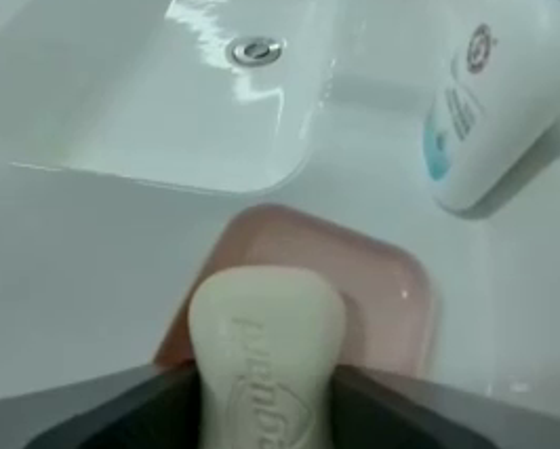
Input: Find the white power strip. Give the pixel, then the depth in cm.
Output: I'd need a view that shows the white power strip, and this one doesn't.
Input: How far off is the point at x=287, y=357 from whoever took this picture? Round it.
Output: 10 cm
Input: Locate the shallow pink plastic soap dish with one point.
Output: x=411, y=294
Input: The point at x=327, y=144 is how far from the point at x=163, y=60? Round it.
Output: 35 cm
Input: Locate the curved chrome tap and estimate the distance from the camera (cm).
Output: There isn't a curved chrome tap in this view.
